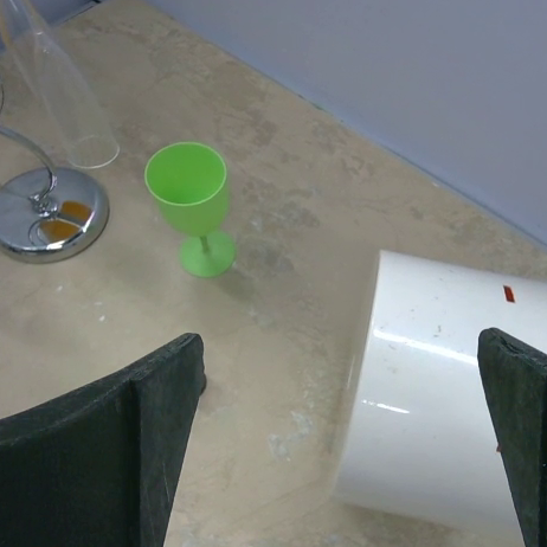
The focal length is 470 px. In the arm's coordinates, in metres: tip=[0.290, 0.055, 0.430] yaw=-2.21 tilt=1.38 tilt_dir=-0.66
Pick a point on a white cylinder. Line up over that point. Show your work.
White cylinder: at (422, 458)
Going straight down, the gripper lands at: (297, 476)
Gap right in the image ≈ 0.080 m
Gap up in the image ≈ -0.010 m (as if seen from straight overhead; perspective puts the point's pixel above the landing spot)
Image right, in the arm's axes = (cos(yaw), sin(yaw)) = (cos(-2.21), sin(-2.21)) = (-0.597, -0.803)
Image up, in the arm's axes = (-sin(yaw), cos(yaw)) = (0.803, -0.597)
Move = gap right × image right + gap up × image up = 0.080 × (-0.597, -0.803) + (-0.010) × (0.803, -0.597) = (-0.056, -0.058) m
New position = tip + move = (0.290, 0.055) + (-0.056, -0.058) = (0.234, -0.003) m
Distance to move = √((-0.056)² + (-0.058)²) = 0.081 m
Lined up before moving (within 0.02 m)? 0.081 ≥ 0.02, so no
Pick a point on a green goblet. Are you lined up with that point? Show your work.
Green goblet: at (185, 174)
Going straight down, the gripper lands at: (297, 476)
Gap right in the image ≈ -0.145 m
Gap up in the image ≈ 0.304 m
Image right, in the arm's axes = (cos(yaw), sin(yaw)) = (cos(-2.21), sin(-2.21)) = (-0.597, -0.803)
Image up, in the arm's axes = (-sin(yaw), cos(yaw)) = (0.803, -0.597)
Move = gap right × image right + gap up × image up = -0.145 × (-0.597, -0.803) + 0.304 × (0.803, -0.597) = (0.331, -0.065) m
New position = tip + move = (0.290, 0.055) + (0.331, -0.065) = (0.621, -0.010) m
Distance to move = √(0.331² + (-0.065)²) = 0.337 m
Lined up (within 0.02 m)? 0.337 ≥ 0.02, so no
